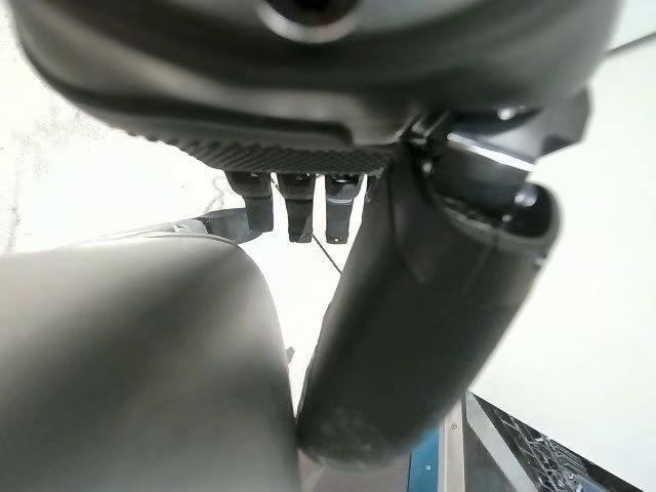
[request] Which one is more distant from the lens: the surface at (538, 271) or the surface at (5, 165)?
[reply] surface at (5, 165)
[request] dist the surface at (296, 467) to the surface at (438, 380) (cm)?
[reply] 4.3
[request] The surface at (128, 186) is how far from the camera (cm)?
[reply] 61.3
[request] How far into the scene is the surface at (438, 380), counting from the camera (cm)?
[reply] 6.2
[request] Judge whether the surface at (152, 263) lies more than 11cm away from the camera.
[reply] no
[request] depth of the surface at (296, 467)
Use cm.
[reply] 7.7
